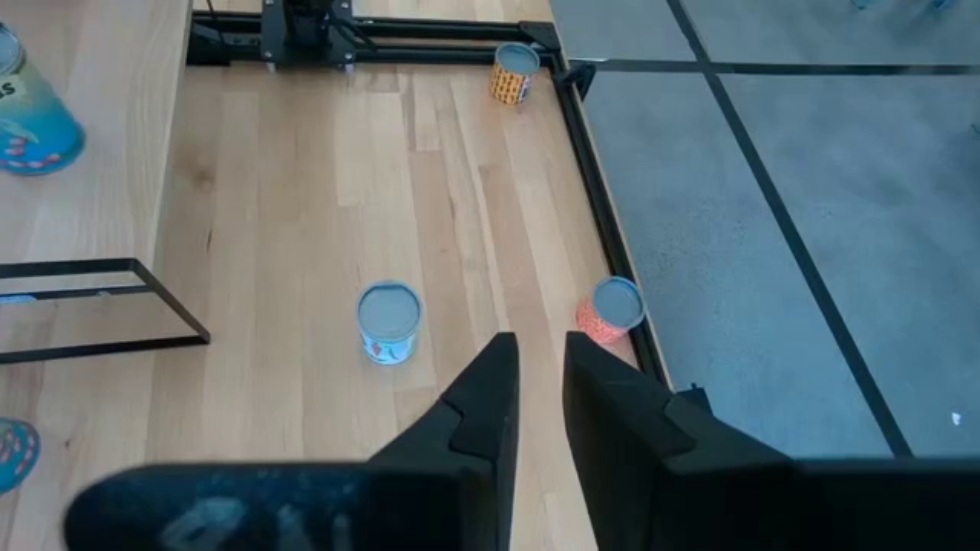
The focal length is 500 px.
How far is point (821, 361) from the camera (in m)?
1.659
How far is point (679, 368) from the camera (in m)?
1.551
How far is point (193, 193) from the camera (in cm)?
59.1
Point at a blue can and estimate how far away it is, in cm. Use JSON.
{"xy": [389, 305], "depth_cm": 49.2}
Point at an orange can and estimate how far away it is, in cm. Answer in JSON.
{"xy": [515, 60], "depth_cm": 71.1}
